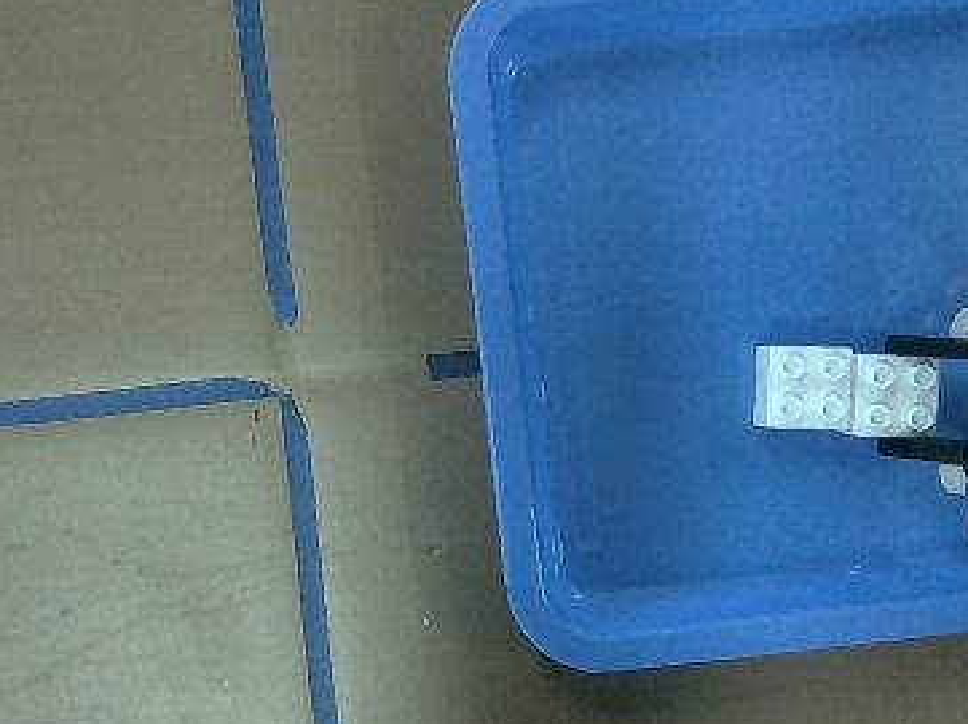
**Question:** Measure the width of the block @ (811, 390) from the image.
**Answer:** 3.3 cm.

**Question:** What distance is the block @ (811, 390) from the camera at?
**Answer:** 48.1 cm.

